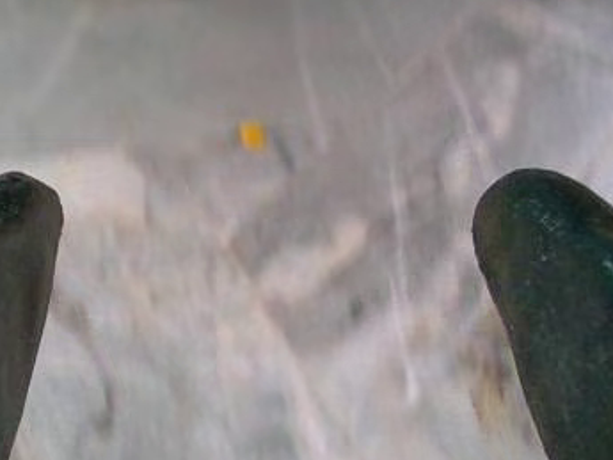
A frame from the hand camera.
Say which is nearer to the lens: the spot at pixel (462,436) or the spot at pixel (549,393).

spot at pixel (549,393)

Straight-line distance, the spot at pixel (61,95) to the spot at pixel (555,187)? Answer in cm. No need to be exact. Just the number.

101

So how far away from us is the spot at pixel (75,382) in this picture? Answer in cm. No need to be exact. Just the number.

79

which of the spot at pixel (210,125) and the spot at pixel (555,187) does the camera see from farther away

spot at pixel (210,125)

